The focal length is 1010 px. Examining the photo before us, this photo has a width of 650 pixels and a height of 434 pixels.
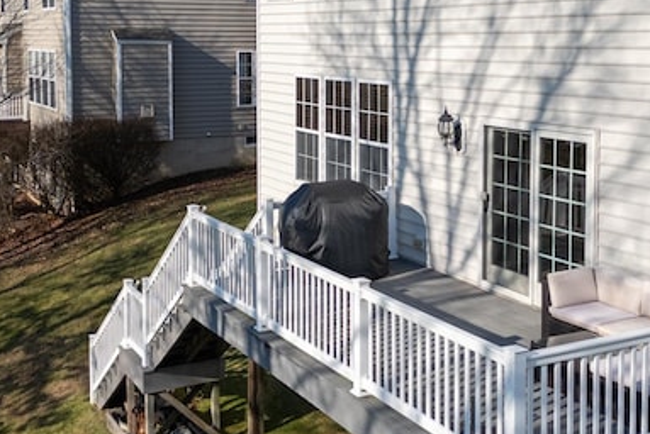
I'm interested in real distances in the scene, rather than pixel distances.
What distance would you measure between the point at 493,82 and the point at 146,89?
711 inches

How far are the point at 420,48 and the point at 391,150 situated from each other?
1.35m

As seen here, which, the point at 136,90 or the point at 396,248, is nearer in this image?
the point at 396,248

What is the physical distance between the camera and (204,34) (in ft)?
90.6

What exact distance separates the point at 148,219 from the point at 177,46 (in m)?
7.10

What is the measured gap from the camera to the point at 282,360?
863 cm

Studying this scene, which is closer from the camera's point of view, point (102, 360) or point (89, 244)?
point (102, 360)

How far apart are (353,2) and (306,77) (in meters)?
1.58

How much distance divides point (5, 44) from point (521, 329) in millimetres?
26183

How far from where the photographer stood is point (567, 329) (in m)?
8.16

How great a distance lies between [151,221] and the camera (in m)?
21.7

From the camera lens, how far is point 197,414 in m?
13.4

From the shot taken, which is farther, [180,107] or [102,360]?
[180,107]

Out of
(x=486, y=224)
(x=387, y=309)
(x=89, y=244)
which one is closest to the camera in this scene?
(x=387, y=309)

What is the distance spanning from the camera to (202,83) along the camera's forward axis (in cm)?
2766

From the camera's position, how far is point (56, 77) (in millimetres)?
27551

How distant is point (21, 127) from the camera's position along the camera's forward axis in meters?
25.7

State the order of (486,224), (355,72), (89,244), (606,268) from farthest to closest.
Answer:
(89,244)
(355,72)
(486,224)
(606,268)

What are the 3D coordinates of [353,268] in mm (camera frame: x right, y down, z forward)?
(310, 554, 10736)

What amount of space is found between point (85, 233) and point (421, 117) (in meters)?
12.1

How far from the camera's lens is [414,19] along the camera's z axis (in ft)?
37.4

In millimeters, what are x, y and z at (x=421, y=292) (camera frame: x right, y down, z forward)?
(1008, 786, 10421)

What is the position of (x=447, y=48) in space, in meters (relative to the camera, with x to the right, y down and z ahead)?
(1.32, -1.82, 10.85)
